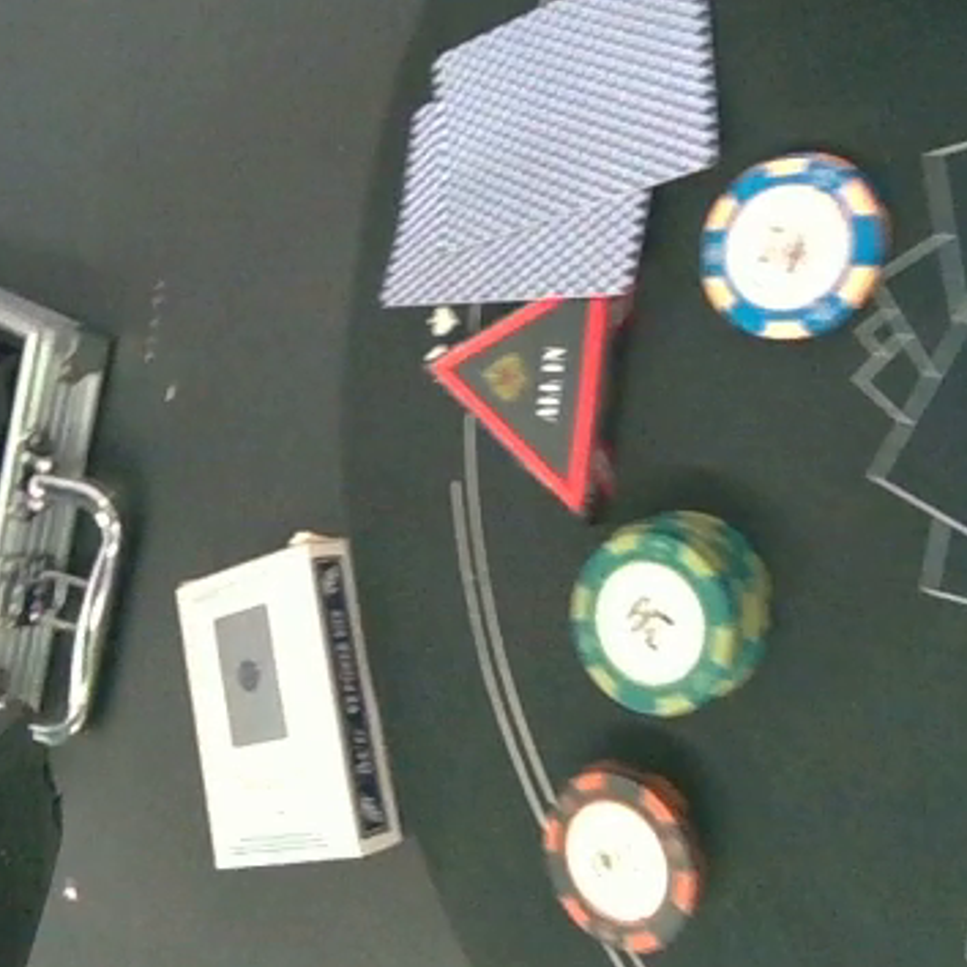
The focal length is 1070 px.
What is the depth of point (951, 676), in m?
0.215
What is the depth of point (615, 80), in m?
0.271
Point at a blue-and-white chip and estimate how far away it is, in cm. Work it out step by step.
Position in the image: (793, 244)
Edges: (703, 247), (886, 247)
Span in pixels = 886 − 703 = 183 px
Physical span ≈ 4.2 cm
Distance = focal length × physical span ÷ span in pixels = 1070 × 4.2 ÷ 183 = 24.6 cm
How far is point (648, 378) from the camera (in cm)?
26.3
